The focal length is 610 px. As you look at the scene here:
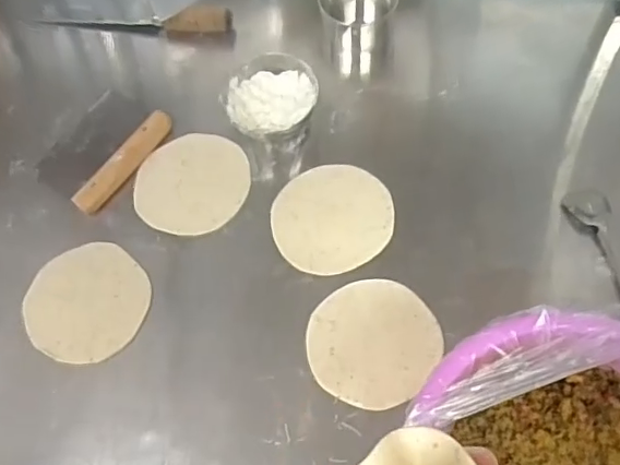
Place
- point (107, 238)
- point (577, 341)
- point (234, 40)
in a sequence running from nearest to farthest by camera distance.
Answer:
point (577, 341) < point (107, 238) < point (234, 40)

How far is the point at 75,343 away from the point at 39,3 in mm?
566

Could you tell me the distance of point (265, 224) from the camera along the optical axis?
676 mm

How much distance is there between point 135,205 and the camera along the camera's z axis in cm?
69.4

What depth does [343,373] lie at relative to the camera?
1.959 ft

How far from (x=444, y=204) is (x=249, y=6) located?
0.388 meters

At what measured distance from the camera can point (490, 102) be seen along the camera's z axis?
2.280 ft

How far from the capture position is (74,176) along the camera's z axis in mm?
734

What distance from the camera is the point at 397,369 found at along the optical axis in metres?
0.596

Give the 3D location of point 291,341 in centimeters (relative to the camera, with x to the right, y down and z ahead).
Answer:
(-1.8, 11.0, 61.5)

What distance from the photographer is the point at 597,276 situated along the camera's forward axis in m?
0.631

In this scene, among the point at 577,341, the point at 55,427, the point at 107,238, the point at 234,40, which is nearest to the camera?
the point at 577,341

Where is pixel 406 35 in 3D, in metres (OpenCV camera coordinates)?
(0.140, -0.286, 0.881)

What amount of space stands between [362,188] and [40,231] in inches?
14.60

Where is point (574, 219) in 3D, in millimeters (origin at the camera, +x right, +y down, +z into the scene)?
(284, -13, 650)

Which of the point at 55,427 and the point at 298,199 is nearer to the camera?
the point at 55,427

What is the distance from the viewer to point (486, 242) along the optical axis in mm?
661

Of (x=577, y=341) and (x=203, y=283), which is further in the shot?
(x=203, y=283)

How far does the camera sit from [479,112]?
0.695m

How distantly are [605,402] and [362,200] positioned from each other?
0.311 m

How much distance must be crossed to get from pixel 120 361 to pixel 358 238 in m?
0.279

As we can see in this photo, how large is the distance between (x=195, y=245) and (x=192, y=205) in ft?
0.163

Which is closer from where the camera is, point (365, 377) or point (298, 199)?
point (365, 377)
